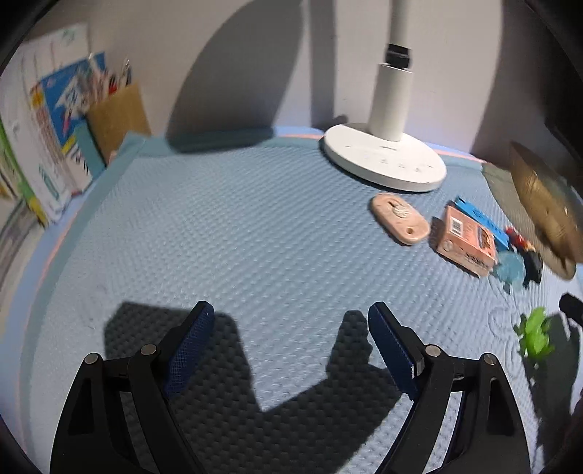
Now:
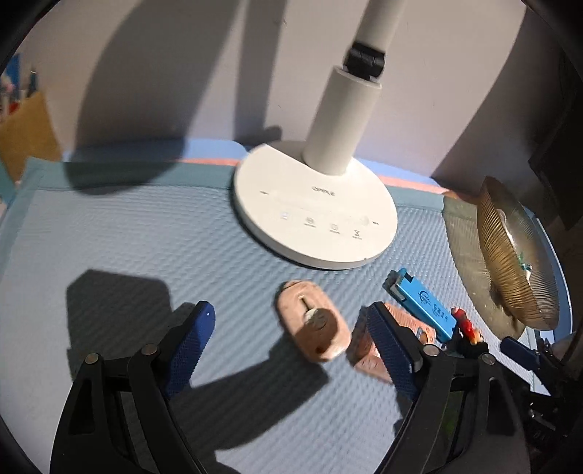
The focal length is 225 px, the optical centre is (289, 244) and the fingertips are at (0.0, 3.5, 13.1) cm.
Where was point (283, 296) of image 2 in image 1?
[375, 200]
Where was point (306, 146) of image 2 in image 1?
[369, 122]
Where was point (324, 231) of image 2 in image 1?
[394, 166]
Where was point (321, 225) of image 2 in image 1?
[392, 163]
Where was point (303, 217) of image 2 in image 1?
[378, 158]
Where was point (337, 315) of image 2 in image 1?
[417, 213]
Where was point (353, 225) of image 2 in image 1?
[414, 166]
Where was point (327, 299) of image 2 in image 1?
[408, 204]
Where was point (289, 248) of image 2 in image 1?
[374, 172]
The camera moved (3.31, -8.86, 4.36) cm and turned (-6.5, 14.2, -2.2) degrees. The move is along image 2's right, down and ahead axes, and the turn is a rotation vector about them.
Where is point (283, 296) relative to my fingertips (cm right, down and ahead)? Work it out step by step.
Match in image 1: (375, 200)
Lens distortion: small
Corrected for the turn = (375, 200) rotated by (6.5, -14.2, 2.2) degrees = (319, 178)
Parallax in y = 178 - 296 = -118 px
Pixels from centre = 178 - 244 = -66 px
Depth = (focal length * move down - pixels from centre * move ahead) / parallax = (225 * (-8.86) - (-66) * 4.36) / (-118) = (-1993.5 - (-287.76)) / (-118) = -1705.74 / (-118) = 14.5 cm
Right of the camera: about -0.4 cm
Down from the camera: about 3.5 cm
From the fingertips = (right, down, depth) - fingertips = (-0.4, 3.5, 14.5) - (0.0, 3.5, 13.1) = (-0.4, 0.0, 1.4) cm
Between the fingers? maybe
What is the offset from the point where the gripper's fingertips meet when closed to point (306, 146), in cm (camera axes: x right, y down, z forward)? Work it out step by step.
Match in image 1: (369, 122)
Lens distortion: too large to triangulate
Depth by eye: about 20.2 cm
Right of the camera: about 1.6 cm
Down from the camera: about -9.4 cm
From the fingertips = (right, down, depth) - fingertips = (1.6, -9.4, 20.2) - (0.0, 3.5, 13.1) = (1.6, -12.9, 7.1) cm
Between the fingers? no
